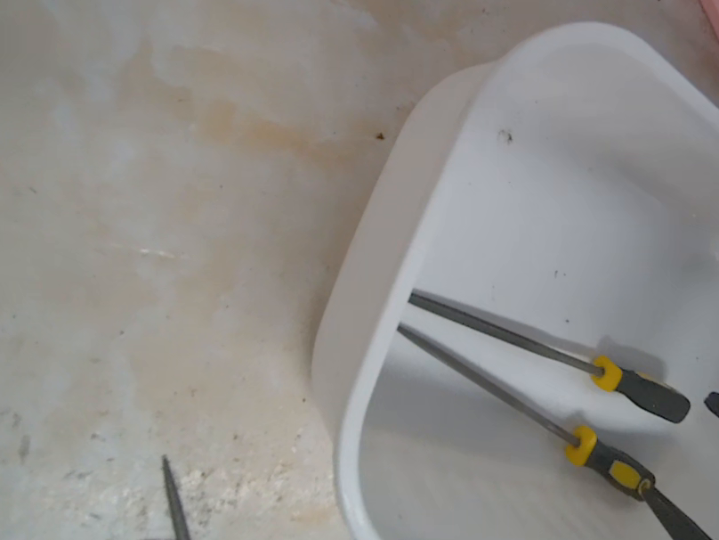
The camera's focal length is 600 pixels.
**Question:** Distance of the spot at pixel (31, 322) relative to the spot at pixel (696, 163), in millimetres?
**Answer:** Close to 232 mm.

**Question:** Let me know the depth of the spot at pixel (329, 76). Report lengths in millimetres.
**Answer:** 196 mm, roughly.

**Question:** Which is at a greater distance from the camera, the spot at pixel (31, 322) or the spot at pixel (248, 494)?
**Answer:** That would be the spot at pixel (248, 494).

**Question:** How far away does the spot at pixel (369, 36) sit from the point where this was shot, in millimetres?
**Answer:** 197 mm from the camera.

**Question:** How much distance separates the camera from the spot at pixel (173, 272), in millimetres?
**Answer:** Somewhere near 195 mm.

